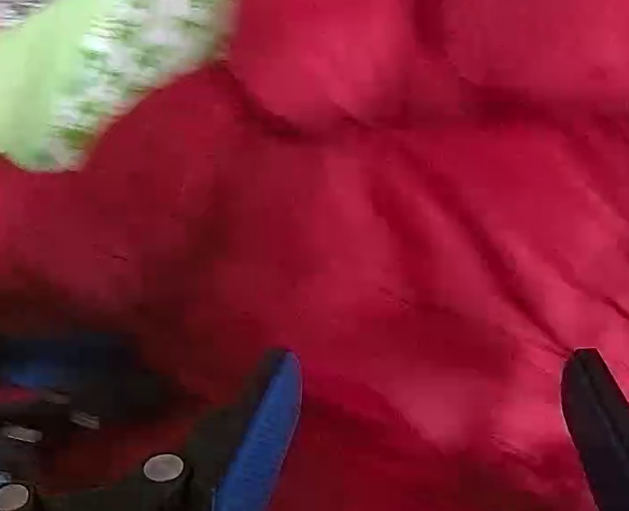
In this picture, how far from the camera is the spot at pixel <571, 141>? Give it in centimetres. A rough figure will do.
18 cm, roughly.
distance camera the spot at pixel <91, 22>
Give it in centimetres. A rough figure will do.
Depth: 43 cm.
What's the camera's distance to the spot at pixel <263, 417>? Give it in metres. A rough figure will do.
Roughly 0.10 m from the viewpoint.
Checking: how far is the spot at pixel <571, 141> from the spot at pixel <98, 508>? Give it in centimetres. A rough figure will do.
approx 18 cm
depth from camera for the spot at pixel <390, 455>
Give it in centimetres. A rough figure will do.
14 cm.
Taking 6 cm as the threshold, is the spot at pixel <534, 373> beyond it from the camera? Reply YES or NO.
YES
